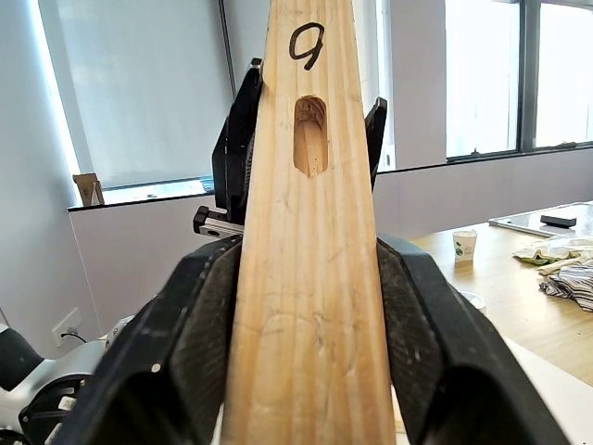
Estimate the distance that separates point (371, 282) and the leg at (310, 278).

The distance separating point (371, 282) and the leg at (310, 278) is roughly 16 millimeters.

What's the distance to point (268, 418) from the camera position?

Along the camera's viewing axis, point (268, 418) is 65 millimeters out.

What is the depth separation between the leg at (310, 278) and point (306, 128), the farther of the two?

Seen from the camera, point (306, 128) lies further off than the leg at (310, 278) by about 29 millimeters.

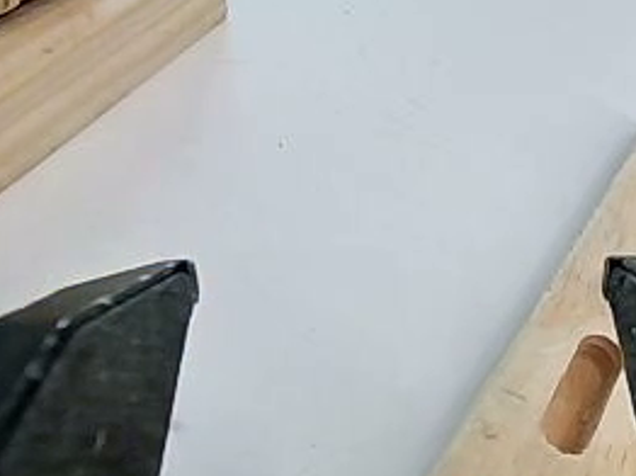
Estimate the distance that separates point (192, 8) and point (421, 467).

The distance separating point (192, 8) and point (421, 467) is roughly 148 millimeters.

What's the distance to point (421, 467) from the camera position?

Along the camera's viewing axis, point (421, 467) is 157 millimeters out.

